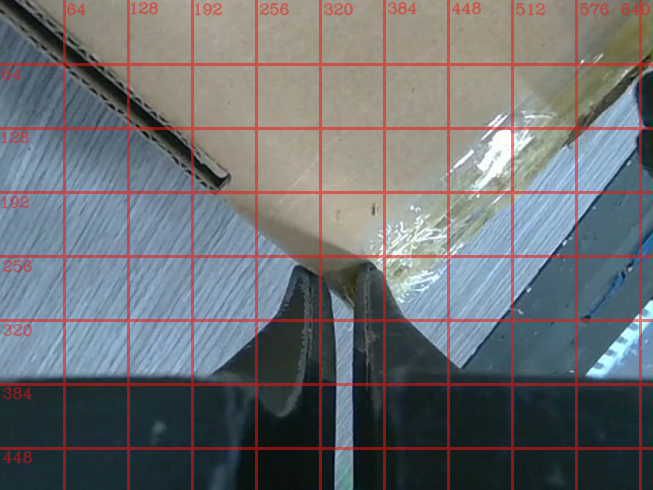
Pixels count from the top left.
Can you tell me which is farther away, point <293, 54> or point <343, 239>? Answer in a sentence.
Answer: Comparing point <293, 54> with point <343, 239>, the object at greater depth is point <343, 239>.
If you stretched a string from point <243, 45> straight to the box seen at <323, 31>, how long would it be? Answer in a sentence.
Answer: Point <243, 45> and the box seen at <323, 31> sit about 15 millimetres from each other.
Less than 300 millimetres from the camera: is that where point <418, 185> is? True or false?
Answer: true
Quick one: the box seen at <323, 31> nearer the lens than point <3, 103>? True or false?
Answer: true
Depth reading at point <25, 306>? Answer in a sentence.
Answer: The distance from the camera to point <25, 306> comes out to 181 millimetres.
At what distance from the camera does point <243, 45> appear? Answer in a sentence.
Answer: Point <243, 45> lies at roughly 98 millimetres from the camera.
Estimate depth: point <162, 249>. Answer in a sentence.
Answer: From the lens, point <162, 249> is about 189 millimetres away.
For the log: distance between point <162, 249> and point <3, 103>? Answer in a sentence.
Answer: The vector from point <162, 249> to point <3, 103> has a length of 63 millimetres.
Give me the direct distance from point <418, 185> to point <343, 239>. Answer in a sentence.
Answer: Measured point to point, point <418, 185> and point <343, 239> are 21 millimetres apart.
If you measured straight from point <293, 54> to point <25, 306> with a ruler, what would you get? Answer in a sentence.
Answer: As the crow flies, point <293, 54> to point <25, 306> is 129 millimetres.
